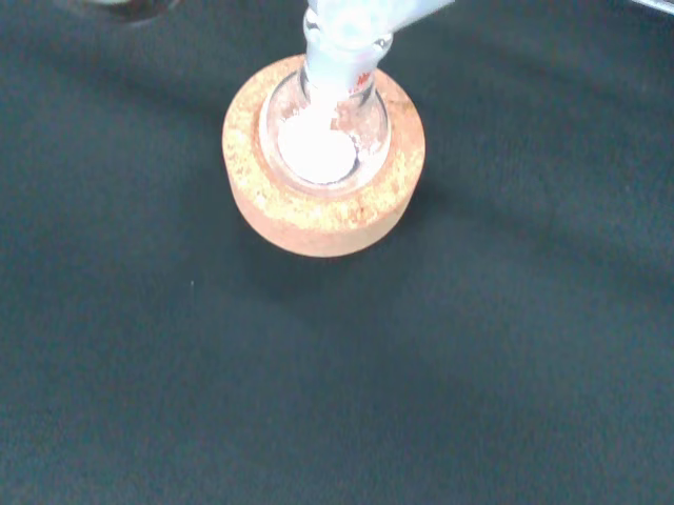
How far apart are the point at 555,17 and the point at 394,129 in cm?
12.5

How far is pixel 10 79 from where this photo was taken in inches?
10.95

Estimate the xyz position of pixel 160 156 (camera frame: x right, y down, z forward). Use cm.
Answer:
(-7.6, -4.1, 27.2)

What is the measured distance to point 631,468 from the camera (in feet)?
0.805

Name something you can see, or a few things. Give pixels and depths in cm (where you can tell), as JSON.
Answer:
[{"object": "funnel stem", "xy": [342, 32], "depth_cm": 18.1}, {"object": "flask", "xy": [322, 142], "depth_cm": 23.1}, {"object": "ring", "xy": [315, 221]}]

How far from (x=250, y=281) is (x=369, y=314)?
49 mm

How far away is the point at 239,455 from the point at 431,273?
103 millimetres

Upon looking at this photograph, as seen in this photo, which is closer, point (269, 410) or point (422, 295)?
point (269, 410)

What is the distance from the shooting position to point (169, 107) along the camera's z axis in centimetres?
28.0

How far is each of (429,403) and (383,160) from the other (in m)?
0.095

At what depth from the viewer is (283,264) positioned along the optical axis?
0.855 ft

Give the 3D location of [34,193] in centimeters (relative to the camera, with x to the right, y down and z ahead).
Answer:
(-12.3, -2.4, 26.2)

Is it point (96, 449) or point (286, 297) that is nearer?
point (96, 449)

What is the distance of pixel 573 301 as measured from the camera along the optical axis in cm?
26.6

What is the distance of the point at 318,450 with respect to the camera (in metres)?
0.238

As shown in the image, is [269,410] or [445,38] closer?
[269,410]

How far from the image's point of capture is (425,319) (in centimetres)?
25.8

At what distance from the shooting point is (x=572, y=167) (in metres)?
0.288
